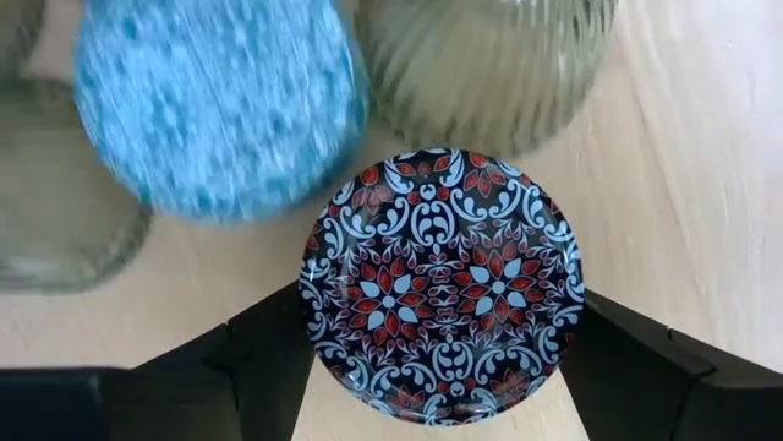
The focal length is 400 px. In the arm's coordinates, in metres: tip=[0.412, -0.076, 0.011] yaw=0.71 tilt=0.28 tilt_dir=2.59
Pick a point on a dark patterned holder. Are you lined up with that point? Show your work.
Dark patterned holder: at (443, 286)
Going straight down, the gripper lands at: (431, 293)
Gap right in the picture: about 0.002 m
Gap up in the picture: about 0.008 m
Picture right, in the arm's axes = (cos(yaw), sin(yaw)) = (cos(0.71), sin(0.71)) = (0.758, 0.652)
Picture up, in the arm's axes = (-sin(yaw), cos(yaw)) = (-0.652, 0.758)
Move = gap right * picture right + gap up * picture up = 0.002 * (0.758, 0.652) + 0.008 * (-0.652, 0.758) = (-0.004, 0.007) m
New position = tip + move = (0.412, -0.076) + (-0.004, 0.007) = (0.408, -0.069) m
Length of the move = sqrt((-0.004)^2 + 0.007^2) = 0.008 m
Lined up (within 0.02 m)? 0.008 < 0.02, so yes
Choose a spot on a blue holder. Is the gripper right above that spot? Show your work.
Blue holder: at (215, 104)
Going straight down, the gripper lands at: (431, 293)
Gap right in the picture: about -0.048 m
Gap up in the picture: about 0.047 m
Picture right, in the arm's axes = (cos(yaw), sin(yaw)) = (cos(0.71), sin(0.71)) = (0.758, 0.652)
Picture up, in the arm's axes = (-sin(yaw), cos(yaw)) = (-0.652, 0.758)
Move = gap right * picture right + gap up * picture up = -0.048 * (0.758, 0.652) + 0.047 * (-0.652, 0.758) = (-0.067, 0.004) m
New position = tip + move = (0.412, -0.076) + (-0.067, 0.004) = (0.345, -0.072) m
Length of the move = sqrt((-0.067)^2 + 0.004^2) = 0.067 m
Lined up (within 0.02 m)? 0.067 >= 0.02, so no
